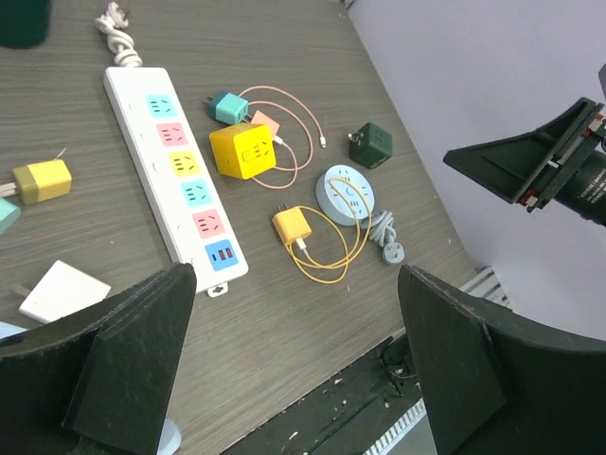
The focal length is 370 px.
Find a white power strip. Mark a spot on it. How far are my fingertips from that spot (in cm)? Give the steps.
Where the fingertips would meet: at (295, 275), depth ≈ 14.9 cm
White power strip: at (199, 236), depth ≈ 44.0 cm
Forward = object depth - fingertip depth = 44.0 - 14.9 = 29.1 cm
Right of the fingertips ≈ -12.1 cm
Down from the fingertips ≈ -1.0 cm
Distance = √(forward² + right² + down²) = √(29.1² + (-12.1)² + (-1.0)²) = 31.5 cm
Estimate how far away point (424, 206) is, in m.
0.769
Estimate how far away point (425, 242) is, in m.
0.728
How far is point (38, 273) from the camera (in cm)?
36.5
